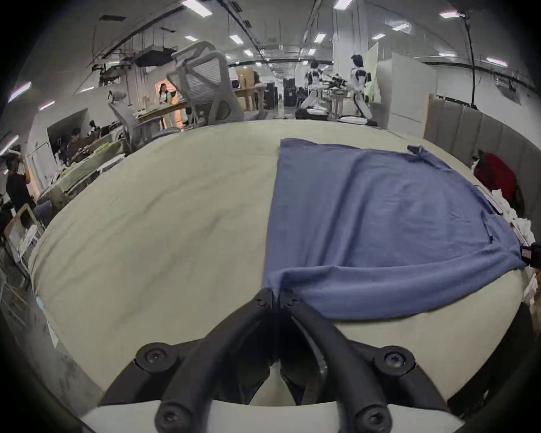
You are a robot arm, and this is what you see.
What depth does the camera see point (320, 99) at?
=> About 3169mm.
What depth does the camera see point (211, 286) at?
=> About 139mm.
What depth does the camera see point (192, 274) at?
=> About 149mm.
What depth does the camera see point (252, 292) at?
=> About 134mm.
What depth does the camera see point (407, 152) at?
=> About 460mm.
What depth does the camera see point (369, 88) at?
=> About 2217mm.
